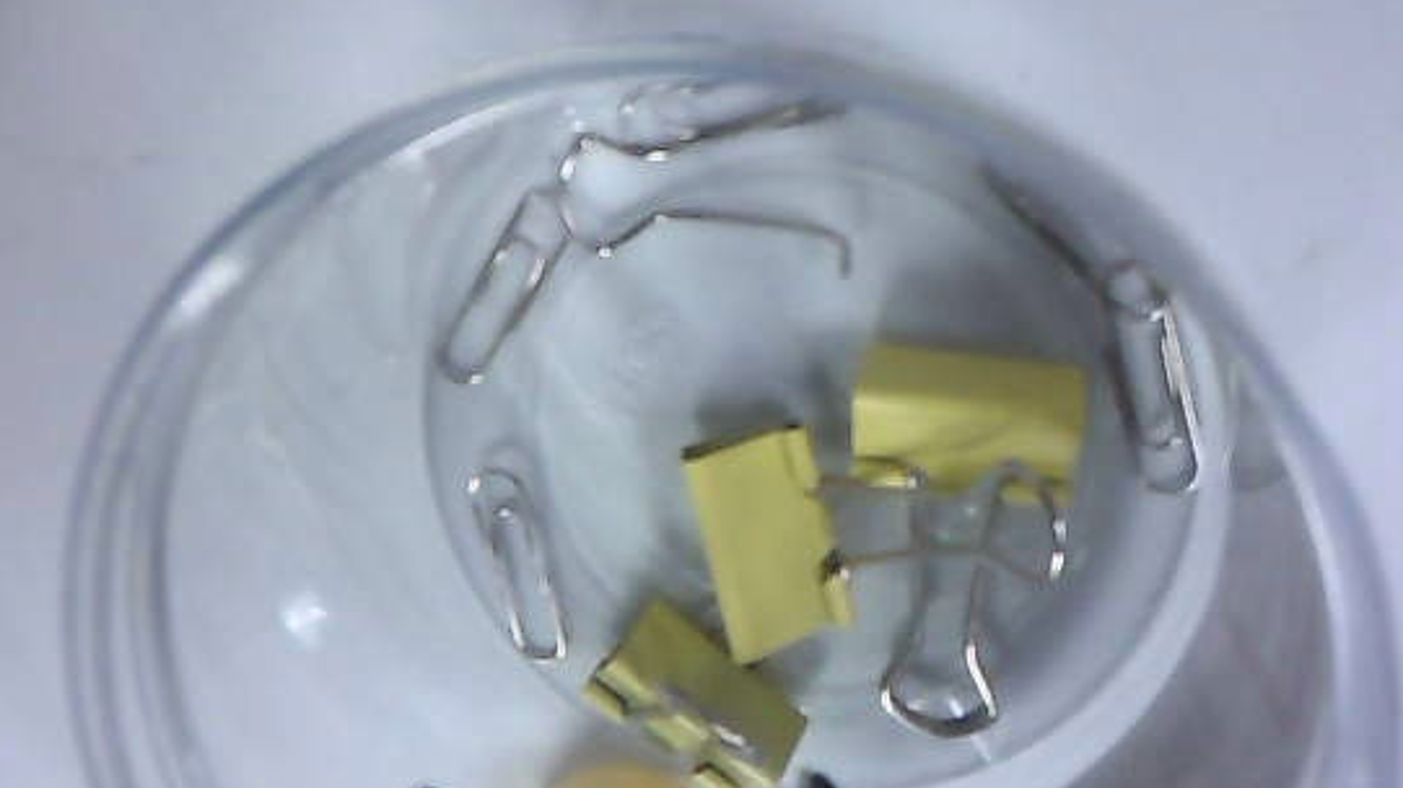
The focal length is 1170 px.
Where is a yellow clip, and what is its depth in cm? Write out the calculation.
Pixel: (665, 680)
Edge pixels: (621, 646), (782, 772)
Apparent size = sqrt((782 - 621)^2 + (772 - 646)^2) = 204 px
True size ≈ 2.6 cm
Distance = focal length * true size / apparent size = 1170 * 2.6 / 204 = 14.9 cm
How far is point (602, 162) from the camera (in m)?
0.143
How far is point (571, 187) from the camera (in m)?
0.144
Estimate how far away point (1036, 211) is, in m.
0.136
